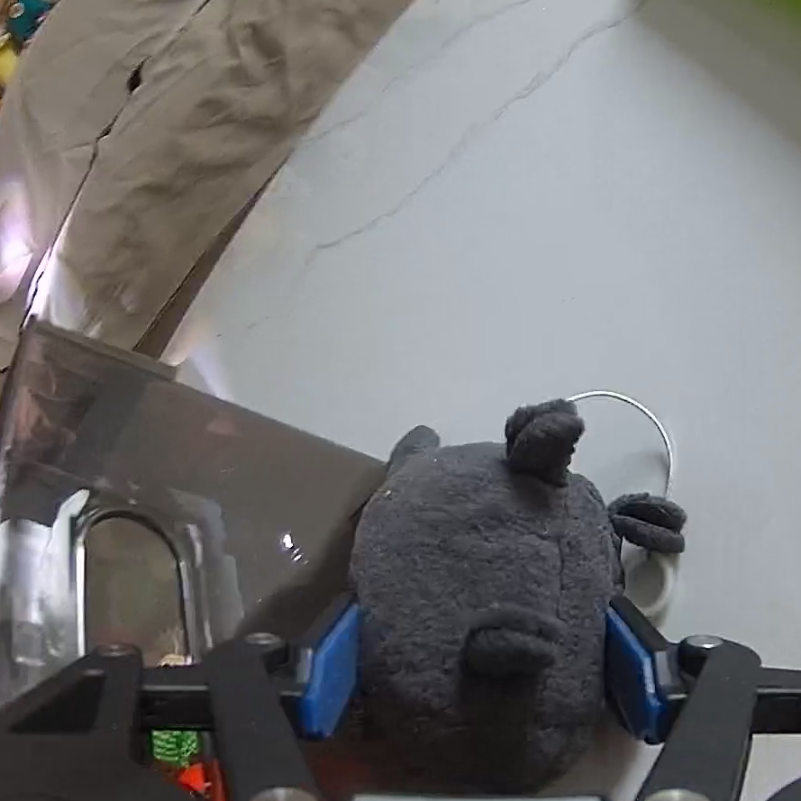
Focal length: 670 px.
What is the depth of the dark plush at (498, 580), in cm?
13.4
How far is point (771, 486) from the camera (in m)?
0.16
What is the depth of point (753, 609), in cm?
15.1
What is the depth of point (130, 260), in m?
0.82
